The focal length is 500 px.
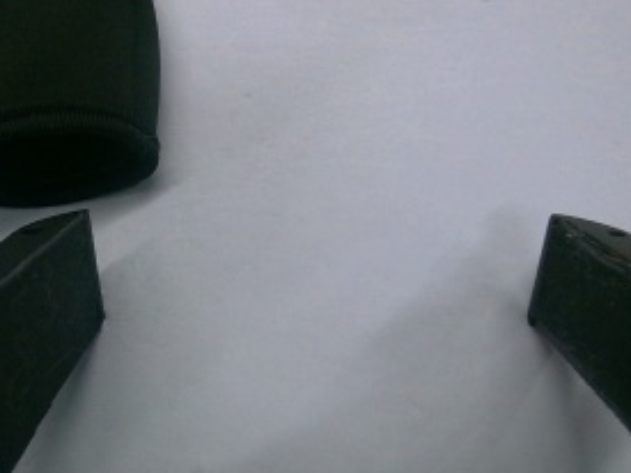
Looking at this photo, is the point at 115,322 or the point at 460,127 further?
the point at 460,127

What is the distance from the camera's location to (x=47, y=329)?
0.070 m

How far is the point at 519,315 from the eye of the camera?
0.345 ft

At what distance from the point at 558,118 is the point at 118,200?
0.109m

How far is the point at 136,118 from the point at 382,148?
0.056 metres

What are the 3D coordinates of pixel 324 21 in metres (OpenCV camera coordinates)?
(0.002, -0.058, 0.137)

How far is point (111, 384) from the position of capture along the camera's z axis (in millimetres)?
92

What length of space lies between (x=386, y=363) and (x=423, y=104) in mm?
66

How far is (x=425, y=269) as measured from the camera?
10.8 cm

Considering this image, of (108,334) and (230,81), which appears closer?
(108,334)

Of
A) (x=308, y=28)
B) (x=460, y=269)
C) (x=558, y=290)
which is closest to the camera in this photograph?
(x=558, y=290)

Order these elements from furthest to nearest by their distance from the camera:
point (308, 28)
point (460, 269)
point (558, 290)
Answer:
point (308, 28), point (460, 269), point (558, 290)

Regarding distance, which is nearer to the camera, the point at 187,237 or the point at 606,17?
the point at 187,237

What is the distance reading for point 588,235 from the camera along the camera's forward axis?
0.083 meters

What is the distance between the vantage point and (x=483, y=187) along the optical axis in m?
0.118

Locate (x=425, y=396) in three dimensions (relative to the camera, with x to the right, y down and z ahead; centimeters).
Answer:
(2.1, 3.1, 9.6)

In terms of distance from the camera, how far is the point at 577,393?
9.9cm

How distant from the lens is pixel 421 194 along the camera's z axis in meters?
0.116

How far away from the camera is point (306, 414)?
0.092 m

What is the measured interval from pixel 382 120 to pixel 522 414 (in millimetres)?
72

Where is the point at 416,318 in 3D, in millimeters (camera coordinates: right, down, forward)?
(20, 17, 103)

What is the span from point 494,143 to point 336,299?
57mm

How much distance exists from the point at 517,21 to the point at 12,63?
0.128m
